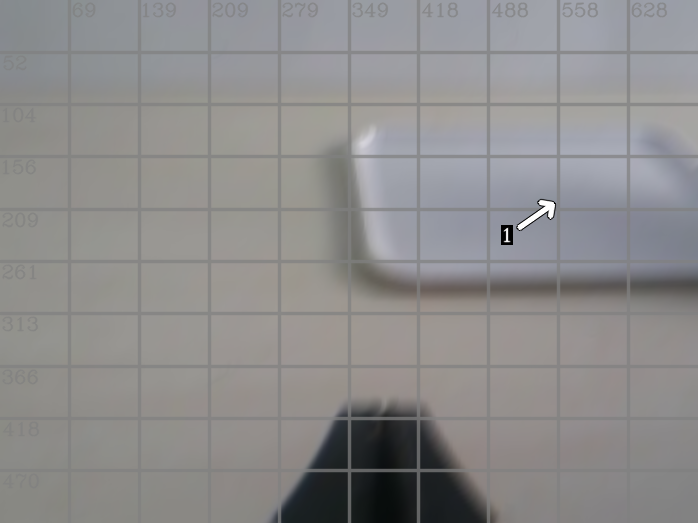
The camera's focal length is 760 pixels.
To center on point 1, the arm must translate right.
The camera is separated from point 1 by 517 mm.
